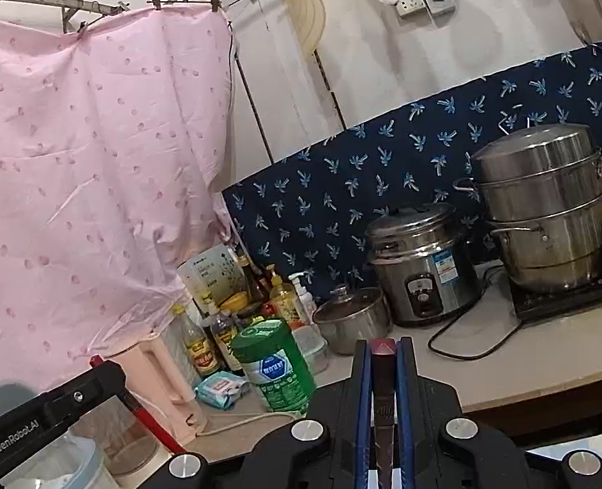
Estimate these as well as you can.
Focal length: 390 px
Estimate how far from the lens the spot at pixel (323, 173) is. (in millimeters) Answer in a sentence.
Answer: It's 1187 millimeters away.
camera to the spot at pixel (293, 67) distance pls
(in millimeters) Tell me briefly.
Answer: Maybe 1241 millimeters.
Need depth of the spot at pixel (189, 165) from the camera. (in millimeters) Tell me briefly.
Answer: 1164 millimeters, roughly.
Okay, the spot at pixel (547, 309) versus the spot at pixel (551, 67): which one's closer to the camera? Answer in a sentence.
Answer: The spot at pixel (547, 309) is nearer the lens.
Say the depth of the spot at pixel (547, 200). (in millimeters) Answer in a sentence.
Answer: I'd estimate 624 millimeters.
